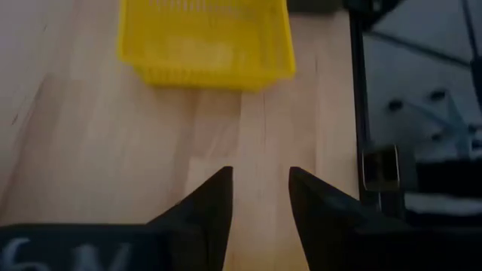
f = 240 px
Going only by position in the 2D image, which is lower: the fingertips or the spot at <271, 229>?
The spot at <271, 229>.

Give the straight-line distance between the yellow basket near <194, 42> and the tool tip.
22.1 centimetres.

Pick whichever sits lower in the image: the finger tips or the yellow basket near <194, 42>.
The finger tips.

